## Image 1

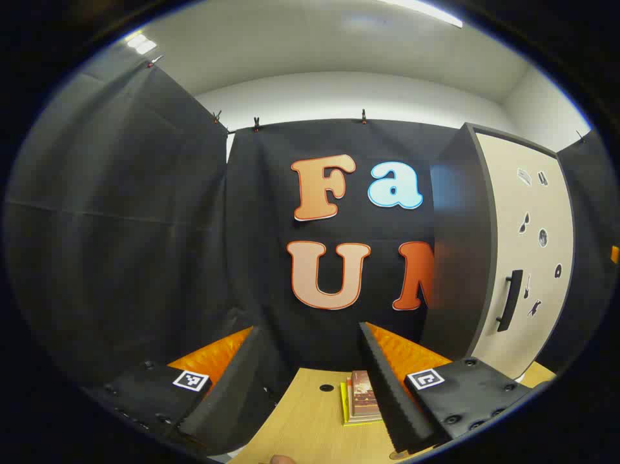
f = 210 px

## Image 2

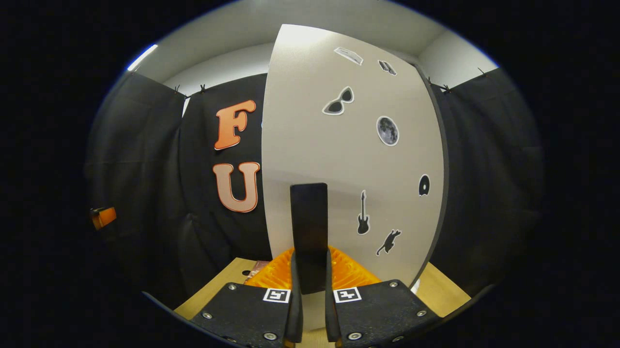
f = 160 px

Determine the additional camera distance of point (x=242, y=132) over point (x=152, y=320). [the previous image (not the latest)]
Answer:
around 56.3 cm
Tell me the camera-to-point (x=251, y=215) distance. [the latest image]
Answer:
around 81.3 cm
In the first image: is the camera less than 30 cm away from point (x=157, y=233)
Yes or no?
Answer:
no
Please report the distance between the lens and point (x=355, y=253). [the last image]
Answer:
around 16.0 cm
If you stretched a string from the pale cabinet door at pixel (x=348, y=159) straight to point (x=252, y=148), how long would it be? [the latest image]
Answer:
around 74.4 cm
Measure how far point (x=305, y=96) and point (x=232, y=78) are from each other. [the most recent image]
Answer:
around 116.1 cm
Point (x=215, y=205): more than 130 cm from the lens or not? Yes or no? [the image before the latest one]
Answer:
no
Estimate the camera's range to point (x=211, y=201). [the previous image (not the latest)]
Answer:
around 77.1 cm
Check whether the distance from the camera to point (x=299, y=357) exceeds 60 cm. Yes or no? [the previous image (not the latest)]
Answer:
yes
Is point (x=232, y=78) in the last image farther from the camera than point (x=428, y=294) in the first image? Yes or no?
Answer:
yes
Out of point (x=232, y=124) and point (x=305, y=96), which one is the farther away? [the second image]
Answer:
point (x=232, y=124)
